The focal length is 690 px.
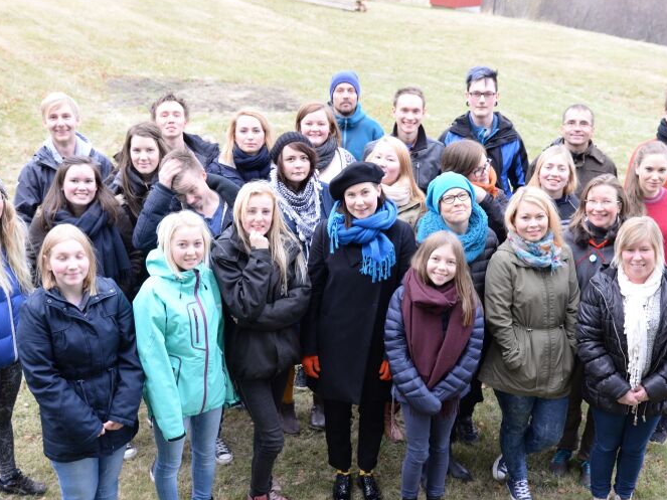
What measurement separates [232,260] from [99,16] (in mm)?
20909

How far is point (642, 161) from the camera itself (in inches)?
203

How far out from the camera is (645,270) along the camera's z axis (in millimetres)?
4517

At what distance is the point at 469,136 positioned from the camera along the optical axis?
6.51 m

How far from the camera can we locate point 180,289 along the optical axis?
4468 mm

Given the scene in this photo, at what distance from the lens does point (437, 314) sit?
15.0 feet

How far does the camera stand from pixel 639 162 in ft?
17.0

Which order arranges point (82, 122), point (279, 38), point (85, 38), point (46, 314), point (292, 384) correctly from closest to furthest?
point (46, 314) → point (292, 384) → point (82, 122) → point (85, 38) → point (279, 38)

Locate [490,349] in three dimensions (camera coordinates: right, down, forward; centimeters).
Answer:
(115, 73, 497)

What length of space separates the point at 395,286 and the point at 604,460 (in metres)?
2.01

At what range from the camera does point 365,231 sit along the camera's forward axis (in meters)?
4.68

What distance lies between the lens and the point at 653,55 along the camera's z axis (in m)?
26.0

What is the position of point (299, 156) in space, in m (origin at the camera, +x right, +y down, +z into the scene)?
(-0.26, -0.72, 5.33)

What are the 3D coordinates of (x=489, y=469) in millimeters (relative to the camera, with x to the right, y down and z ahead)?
(1311, 1844, 5657)

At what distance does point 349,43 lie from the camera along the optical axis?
25127 millimetres

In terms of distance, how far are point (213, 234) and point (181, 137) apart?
4.52 ft

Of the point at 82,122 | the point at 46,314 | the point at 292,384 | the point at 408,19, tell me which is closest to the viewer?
the point at 46,314

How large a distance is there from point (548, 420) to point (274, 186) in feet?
9.11

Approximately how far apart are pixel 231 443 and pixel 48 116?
319cm

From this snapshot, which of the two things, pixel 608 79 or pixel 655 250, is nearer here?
pixel 655 250

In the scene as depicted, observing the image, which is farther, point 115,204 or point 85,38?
point 85,38

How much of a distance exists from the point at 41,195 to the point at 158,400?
7.86 ft

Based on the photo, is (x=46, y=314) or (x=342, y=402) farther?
(x=342, y=402)
